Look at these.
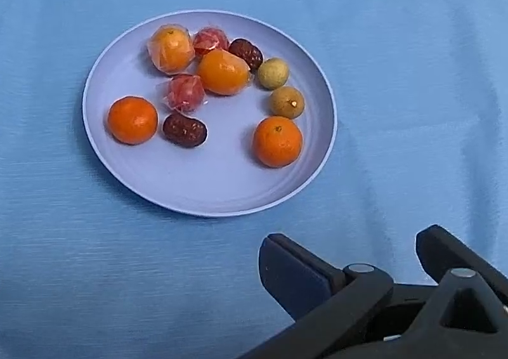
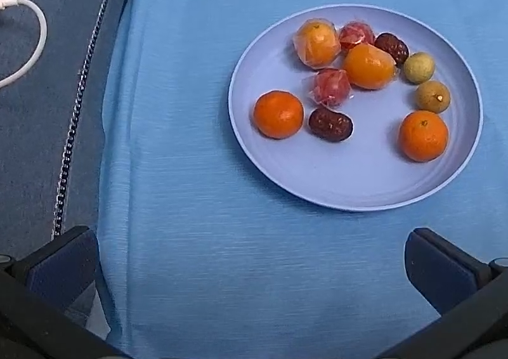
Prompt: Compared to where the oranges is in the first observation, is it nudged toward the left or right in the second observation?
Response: right

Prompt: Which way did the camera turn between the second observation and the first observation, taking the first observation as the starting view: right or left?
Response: left

